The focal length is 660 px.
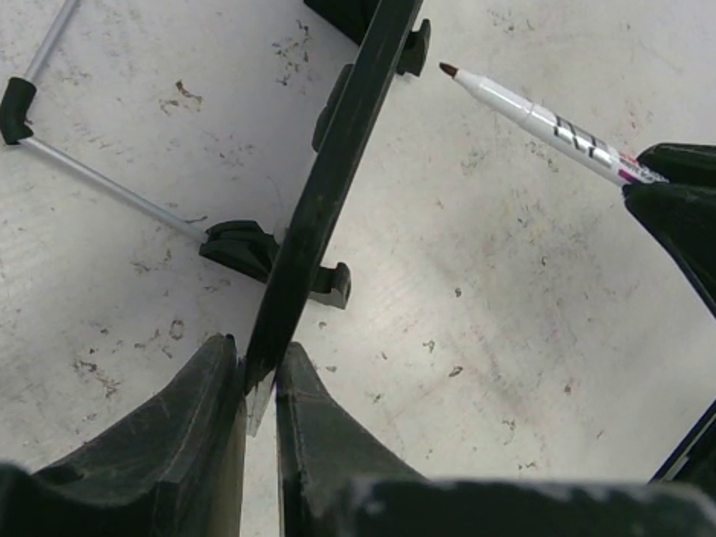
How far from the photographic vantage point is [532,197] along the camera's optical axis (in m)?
0.432

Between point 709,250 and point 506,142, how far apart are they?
7.77 inches

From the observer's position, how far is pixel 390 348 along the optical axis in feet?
1.155

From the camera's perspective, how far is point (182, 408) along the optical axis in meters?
0.096

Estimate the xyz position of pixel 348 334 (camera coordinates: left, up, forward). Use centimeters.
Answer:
(0.6, -3.4, 33.8)

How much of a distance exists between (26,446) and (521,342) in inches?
11.17

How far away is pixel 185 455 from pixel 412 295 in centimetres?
29.0

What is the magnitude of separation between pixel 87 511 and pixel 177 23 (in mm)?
293

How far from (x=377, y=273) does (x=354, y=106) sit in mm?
214

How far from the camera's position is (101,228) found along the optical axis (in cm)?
26.5

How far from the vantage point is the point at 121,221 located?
0.888 feet

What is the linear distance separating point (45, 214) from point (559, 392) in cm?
32.1

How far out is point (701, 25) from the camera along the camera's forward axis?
579 millimetres

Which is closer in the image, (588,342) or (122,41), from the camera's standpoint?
(122,41)

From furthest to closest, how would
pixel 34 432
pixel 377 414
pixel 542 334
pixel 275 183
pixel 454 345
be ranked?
pixel 542 334 → pixel 454 345 → pixel 377 414 → pixel 275 183 → pixel 34 432

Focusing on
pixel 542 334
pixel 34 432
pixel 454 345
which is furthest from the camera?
pixel 542 334

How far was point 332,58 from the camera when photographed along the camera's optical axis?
0.347m

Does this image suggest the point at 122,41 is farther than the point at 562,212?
No

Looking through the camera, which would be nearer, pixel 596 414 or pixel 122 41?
pixel 122 41

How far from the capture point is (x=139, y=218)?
276mm

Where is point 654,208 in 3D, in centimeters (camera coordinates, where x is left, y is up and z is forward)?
(-10.1, 2.1, 23.9)

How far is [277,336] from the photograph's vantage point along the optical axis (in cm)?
14.3

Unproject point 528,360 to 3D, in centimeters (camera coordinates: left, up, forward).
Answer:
(-10.2, -5.6, 41.5)
